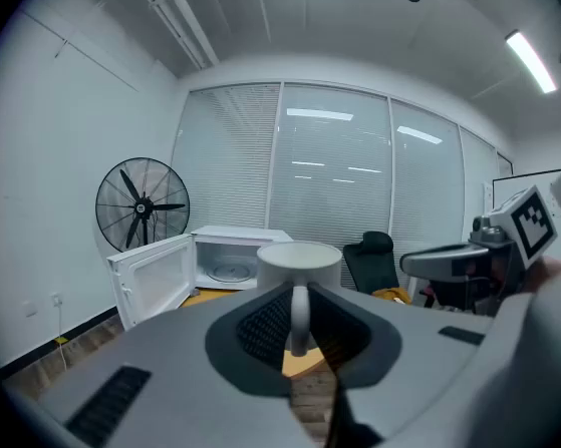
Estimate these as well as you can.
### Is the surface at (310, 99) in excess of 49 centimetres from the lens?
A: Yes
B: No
A

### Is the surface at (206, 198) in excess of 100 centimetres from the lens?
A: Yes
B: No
A

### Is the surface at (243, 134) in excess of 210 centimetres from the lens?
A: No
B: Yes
A

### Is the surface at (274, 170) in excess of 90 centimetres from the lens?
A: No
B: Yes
B

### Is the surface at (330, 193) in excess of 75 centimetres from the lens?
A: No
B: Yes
B

